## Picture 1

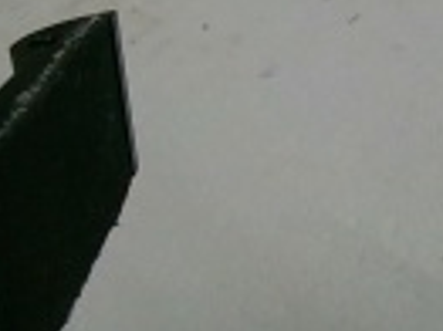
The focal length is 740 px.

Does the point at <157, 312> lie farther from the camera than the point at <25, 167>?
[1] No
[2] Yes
[2]

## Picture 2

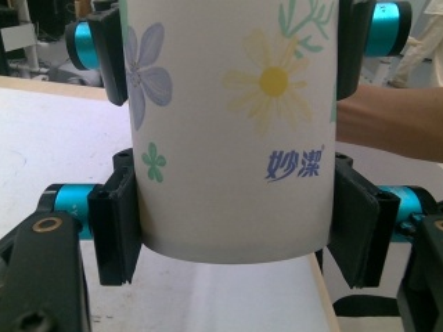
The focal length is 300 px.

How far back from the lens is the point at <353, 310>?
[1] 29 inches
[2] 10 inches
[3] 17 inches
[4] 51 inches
[3]

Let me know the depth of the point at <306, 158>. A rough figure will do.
3 inches.

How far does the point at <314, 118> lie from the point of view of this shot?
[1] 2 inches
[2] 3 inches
[2]

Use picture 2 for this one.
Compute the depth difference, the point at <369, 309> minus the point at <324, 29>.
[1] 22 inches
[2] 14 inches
[2]

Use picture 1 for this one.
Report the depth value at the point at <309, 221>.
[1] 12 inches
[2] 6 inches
[2]

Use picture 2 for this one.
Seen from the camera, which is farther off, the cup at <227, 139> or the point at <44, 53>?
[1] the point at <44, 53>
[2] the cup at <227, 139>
[1]

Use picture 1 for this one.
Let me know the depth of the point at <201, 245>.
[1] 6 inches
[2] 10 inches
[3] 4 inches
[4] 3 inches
[1]

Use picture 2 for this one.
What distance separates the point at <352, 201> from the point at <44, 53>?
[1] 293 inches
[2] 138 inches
[2]

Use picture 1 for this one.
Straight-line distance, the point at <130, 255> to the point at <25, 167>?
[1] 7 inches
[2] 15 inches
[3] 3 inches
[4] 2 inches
[3]

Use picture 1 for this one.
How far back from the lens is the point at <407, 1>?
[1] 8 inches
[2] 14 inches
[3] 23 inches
[1]

